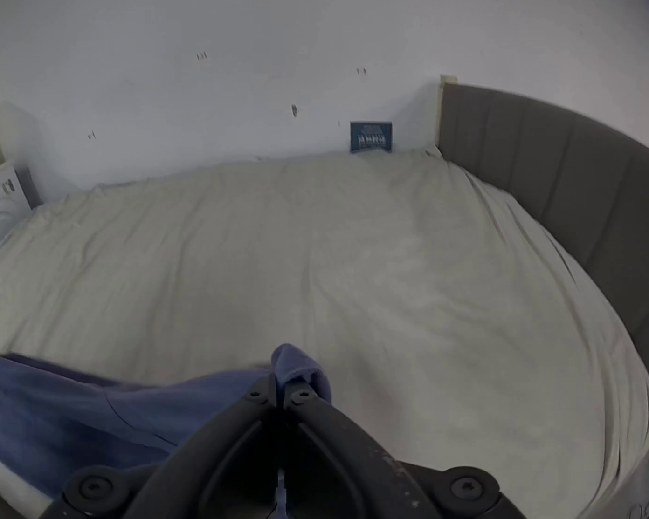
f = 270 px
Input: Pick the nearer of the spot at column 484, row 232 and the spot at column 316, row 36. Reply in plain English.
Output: Of the spot at column 316, row 36 and the spot at column 484, row 232, the one nearer the lens is the spot at column 484, row 232.
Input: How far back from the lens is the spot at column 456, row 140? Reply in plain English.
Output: In camera coordinates, the spot at column 456, row 140 has a depth of 81.5 centimetres.
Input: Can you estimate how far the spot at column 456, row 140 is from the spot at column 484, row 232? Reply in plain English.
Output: The actual distance between the spot at column 484, row 232 and the spot at column 456, row 140 is close to 51.0 centimetres.
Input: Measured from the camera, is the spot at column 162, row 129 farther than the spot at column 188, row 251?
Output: yes
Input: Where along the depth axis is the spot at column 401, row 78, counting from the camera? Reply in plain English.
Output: The spot at column 401, row 78 lies at roughly 89.2 centimetres from the camera.
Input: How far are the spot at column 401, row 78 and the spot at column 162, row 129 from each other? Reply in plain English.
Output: Taking depth into account, the spot at column 401, row 78 and the spot at column 162, row 129 are 102.7 centimetres apart.
